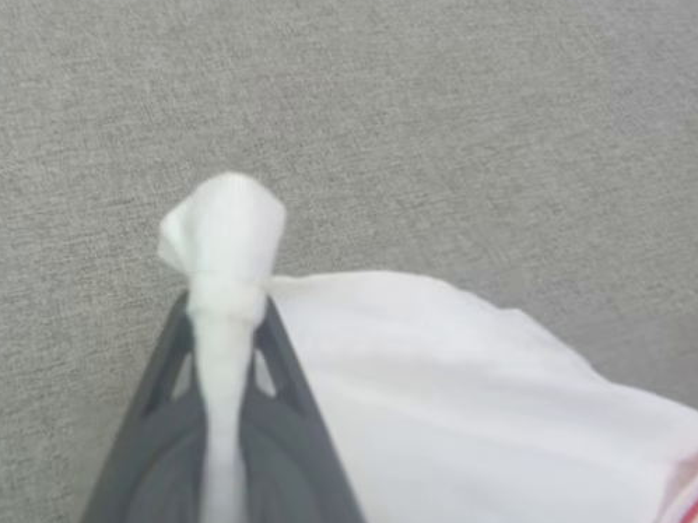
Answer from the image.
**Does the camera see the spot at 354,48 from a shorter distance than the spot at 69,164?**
No.

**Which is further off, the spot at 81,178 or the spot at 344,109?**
The spot at 344,109.

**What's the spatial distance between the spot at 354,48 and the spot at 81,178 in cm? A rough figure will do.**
12 centimeters.

